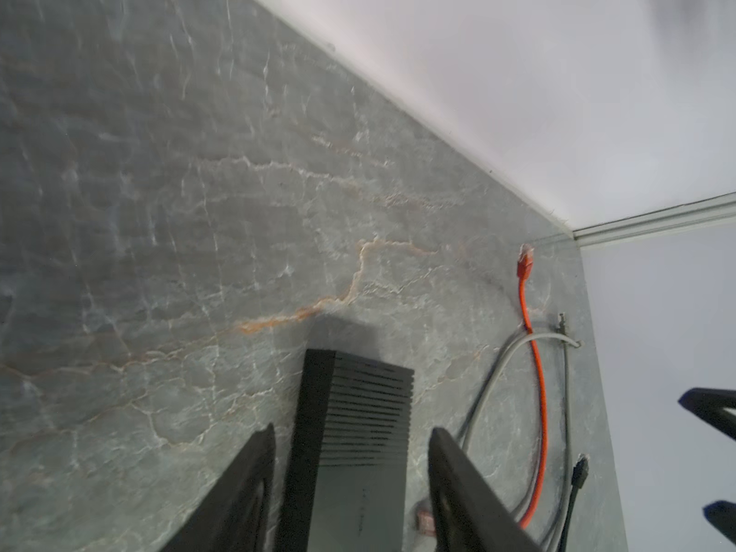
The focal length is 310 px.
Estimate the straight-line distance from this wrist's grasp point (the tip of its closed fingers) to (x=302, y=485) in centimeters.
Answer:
7.3

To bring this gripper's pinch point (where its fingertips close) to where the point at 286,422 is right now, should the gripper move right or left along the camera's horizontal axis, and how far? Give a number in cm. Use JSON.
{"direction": "left", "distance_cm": 3.6}

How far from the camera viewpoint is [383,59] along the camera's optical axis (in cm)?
26.2

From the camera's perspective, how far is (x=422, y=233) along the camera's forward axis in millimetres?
281

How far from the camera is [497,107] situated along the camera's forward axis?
33.6cm

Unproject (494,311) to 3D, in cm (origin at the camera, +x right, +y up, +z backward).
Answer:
(13.7, -3.6, -35.4)

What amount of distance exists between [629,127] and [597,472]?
47.2 cm

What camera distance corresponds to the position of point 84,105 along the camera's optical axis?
4.76 inches

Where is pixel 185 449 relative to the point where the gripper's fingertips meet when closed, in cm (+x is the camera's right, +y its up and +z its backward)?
(-7.2, -2.0, -3.5)

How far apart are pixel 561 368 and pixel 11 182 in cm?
57.0

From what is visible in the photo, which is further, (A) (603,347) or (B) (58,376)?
(A) (603,347)

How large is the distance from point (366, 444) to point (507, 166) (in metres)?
0.397

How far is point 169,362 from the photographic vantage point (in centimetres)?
13.0

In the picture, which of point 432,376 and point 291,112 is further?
point 432,376

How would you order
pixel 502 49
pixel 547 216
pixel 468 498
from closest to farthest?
pixel 468 498, pixel 502 49, pixel 547 216

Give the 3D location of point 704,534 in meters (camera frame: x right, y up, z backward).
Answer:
(0.549, -0.397, -0.558)

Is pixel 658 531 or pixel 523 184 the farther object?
pixel 658 531

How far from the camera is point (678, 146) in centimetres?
43.3

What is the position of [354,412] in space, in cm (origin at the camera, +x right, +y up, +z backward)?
(-0.7, -6.6, -16.3)

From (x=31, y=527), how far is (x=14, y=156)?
0.121m

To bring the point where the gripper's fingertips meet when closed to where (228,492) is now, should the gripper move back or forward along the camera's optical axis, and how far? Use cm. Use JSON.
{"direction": "back", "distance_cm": 3.3}

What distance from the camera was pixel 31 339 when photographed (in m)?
0.102

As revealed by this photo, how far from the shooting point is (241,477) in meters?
0.067

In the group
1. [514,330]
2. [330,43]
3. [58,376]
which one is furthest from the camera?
[514,330]

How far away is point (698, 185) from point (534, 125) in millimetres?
390

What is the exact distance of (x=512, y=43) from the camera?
0.268 m

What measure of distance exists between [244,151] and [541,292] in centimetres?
44.2
